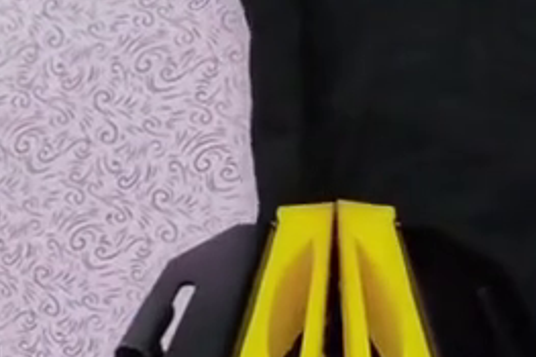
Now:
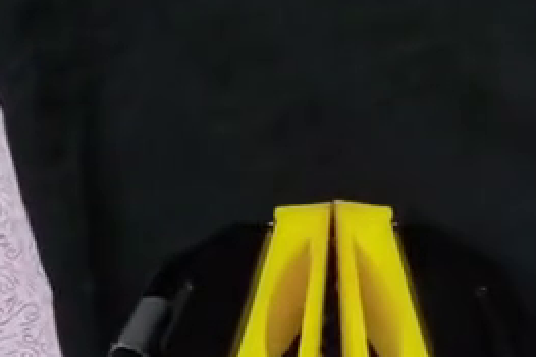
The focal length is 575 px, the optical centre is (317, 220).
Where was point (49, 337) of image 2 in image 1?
[229, 94]
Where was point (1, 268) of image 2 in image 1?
[179, 19]
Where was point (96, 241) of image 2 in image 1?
out of view
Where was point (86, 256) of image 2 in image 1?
[288, 3]
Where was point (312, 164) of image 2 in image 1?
out of view
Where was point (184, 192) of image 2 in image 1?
out of view
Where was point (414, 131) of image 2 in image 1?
out of view
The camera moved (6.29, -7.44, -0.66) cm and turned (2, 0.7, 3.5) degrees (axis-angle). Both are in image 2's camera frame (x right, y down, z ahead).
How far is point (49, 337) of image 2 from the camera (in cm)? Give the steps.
Match in image 1: (229, 94)
Lens distortion: too large to triangulate
Estimated depth ~ 19.1 cm
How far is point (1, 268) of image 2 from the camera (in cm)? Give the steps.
Match in image 1: (179, 19)
Lens distortion: too large to triangulate
Estimated depth ~ 18.8 cm
